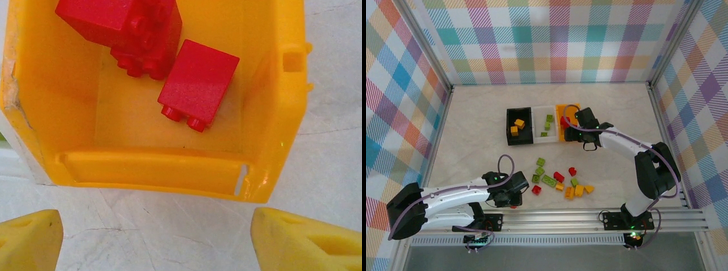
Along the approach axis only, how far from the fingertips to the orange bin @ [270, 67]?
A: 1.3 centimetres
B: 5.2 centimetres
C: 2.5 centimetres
C
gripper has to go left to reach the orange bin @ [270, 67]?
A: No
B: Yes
A
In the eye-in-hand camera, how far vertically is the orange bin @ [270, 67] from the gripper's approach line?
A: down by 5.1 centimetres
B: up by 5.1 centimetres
B
